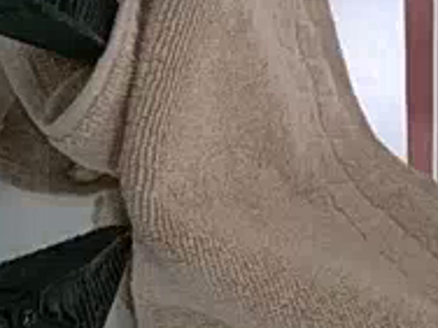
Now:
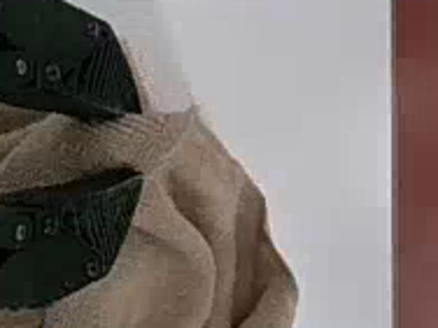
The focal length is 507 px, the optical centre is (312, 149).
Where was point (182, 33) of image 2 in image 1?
out of view
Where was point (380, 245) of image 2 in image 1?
[393, 24]
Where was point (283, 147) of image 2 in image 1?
out of view
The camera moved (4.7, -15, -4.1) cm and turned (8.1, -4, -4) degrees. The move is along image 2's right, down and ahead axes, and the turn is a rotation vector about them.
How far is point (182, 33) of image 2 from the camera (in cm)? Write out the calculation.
Match in image 1: out of view, so can't triangulate
Depth: about 30.8 cm
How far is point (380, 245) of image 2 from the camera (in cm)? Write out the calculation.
Match in image 1: (393, 24)
Lens distortion: small
With the camera's turn undone = (393, 24) rotated by (-8.1, 4, 4) degrees = (433, 104)
Disparity in y = 104 - 245 = -141 px
Pixels from centre = 104 - 149 = -45 px
Depth = (focal length * move down - pixels from centre * move ahead) / disparity = (507 * (-15) - (-45) * (-4.1)) / (-141) = (-7605 - 184.5) / (-141) = -7789.5 / (-141) = 55.2 cm
